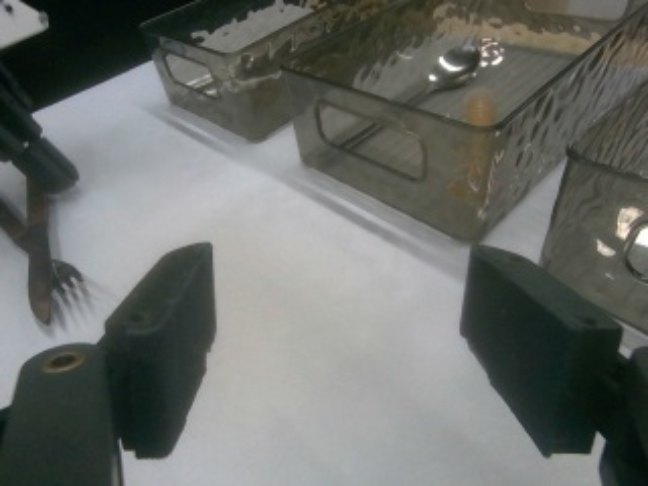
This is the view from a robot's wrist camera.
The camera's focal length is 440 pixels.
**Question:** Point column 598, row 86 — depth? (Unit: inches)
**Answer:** 10.9 in

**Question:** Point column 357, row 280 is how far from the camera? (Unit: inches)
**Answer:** 9.8 in

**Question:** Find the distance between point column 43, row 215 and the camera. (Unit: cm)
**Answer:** 32.2 cm

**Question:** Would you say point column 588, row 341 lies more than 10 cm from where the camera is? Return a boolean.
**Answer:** False

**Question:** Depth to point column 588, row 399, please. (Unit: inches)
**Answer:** 2.8 in

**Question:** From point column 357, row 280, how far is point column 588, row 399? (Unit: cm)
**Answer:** 18.0 cm

